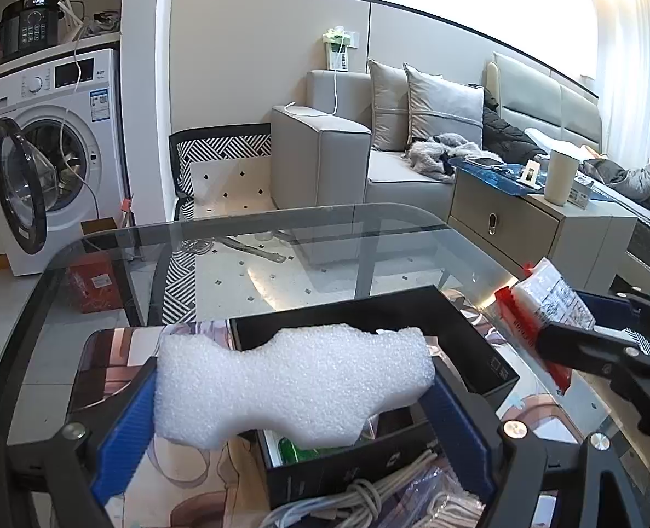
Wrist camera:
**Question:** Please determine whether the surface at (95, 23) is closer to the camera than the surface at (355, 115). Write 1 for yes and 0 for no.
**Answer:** 1

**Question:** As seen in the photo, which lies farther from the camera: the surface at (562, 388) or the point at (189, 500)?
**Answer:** the point at (189, 500)

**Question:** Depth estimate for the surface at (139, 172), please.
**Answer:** roughly 1.055 meters

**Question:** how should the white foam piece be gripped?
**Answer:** gently, so it doesn't get crushed

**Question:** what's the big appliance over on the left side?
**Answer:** it's a white front-loading washing machine with its door open.

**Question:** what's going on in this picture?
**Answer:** a gripper with blue pads is holding a piece of white foam above an open black box on a glass table, with a sofa, a bed and a washing machine in the background.

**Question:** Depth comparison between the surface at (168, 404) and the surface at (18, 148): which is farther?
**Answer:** the surface at (18, 148)

